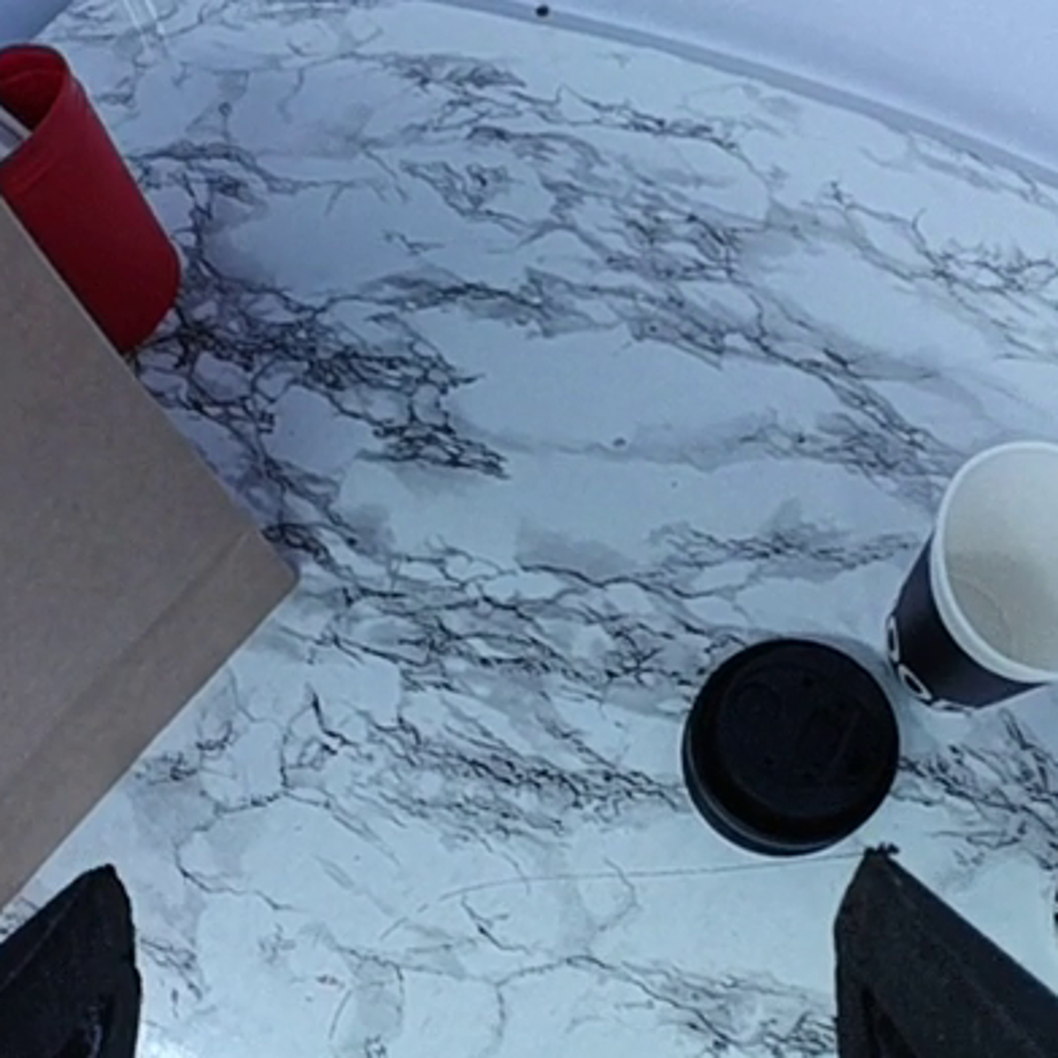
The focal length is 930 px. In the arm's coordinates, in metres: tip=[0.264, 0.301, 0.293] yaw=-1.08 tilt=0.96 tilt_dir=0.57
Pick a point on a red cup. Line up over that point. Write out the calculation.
Red cup: at (63, 182)
Going straight down, the gripper lands at: (562, 927)
Offset right in the picture ≈ -0.214 m
Offset up in the picture ≈ 0.309 m
Picture right, in the arm's axes = (cos(yaw), sin(yaw)) = (cos(-1.08), sin(-1.08)) = (0.471, -0.882)
Picture up, in the arm's axes = (-sin(yaw), cos(yaw)) = (0.882, 0.471)
Move = offset right × picture right + offset up × picture up = -0.214 × (0.471, -0.882) + 0.309 × (0.882, 0.471) = (0.172, 0.334) m
Goal = tip + move = (0.264, 0.301) + (0.172, 0.334) = (0.436, 0.635) m
Length of the move = √(0.172² + 0.334²) = 0.376 m
Already lined up (within 0.02 m)? 0.376 ≥ 0.02, so no
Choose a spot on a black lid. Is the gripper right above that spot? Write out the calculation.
Black lid: at (789, 748)
Going straight down, the gripper lands at: (562, 927)
Offset right in the picture ≈ 0.091 m
Offset up in the picture ≈ 0.062 m
Picture right, in the arm's axes = (cos(yaw), sin(yaw)) = (cos(-1.08), sin(-1.08)) = (0.471, -0.882)
Picture up, in the arm's axes = (-sin(yaw), cos(yaw)) = (0.882, 0.471)
Move = offset right × picture right + offset up × picture up = 0.091 × (0.471, -0.882) + 0.062 × (0.882, 0.471) = (0.098, -0.051) m
Goal = tip + move = (0.264, 0.301) + (0.098, -0.051) = (0.362, 0.250) m
Length of the move = √(0.098² + (-0.051)²) = 0.110 m
Lined up (within 0.02 m)? 0.110 ≥ 0.02, so no
